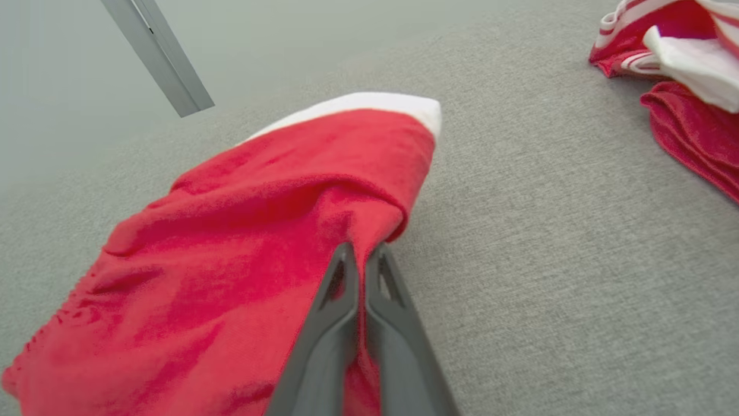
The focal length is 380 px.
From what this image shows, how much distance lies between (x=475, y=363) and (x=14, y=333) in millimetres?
261

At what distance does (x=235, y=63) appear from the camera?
65.2cm

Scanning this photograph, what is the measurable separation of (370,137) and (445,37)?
10.86 inches

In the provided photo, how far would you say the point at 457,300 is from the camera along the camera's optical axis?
0.160m

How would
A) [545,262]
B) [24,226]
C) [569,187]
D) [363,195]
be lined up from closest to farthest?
1. [363,195]
2. [545,262]
3. [569,187]
4. [24,226]

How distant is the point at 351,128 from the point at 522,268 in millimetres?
96

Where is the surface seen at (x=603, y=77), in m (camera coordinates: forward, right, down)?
(0.247, 0.148, -0.083)

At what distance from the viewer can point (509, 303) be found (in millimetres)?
155

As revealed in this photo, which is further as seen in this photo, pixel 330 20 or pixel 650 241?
pixel 330 20

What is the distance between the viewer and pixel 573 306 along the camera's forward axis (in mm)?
149

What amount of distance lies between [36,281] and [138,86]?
52.5 cm

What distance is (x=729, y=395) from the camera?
4.71 inches

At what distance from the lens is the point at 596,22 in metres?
0.306

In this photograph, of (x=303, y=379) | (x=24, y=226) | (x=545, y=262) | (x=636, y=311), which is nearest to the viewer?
(x=303, y=379)

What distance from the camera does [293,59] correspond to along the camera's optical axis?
2.176ft

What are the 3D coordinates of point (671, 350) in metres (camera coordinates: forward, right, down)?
(0.132, 0.105, 0.050)

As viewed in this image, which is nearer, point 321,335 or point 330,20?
point 321,335

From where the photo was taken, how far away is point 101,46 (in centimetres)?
59.2

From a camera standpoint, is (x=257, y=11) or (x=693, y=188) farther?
(x=257, y=11)

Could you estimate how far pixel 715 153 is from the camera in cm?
17.4

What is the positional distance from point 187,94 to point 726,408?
764mm

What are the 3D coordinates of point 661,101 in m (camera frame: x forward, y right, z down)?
(0.195, 0.147, -0.054)

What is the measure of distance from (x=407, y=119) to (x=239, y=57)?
61.0 cm
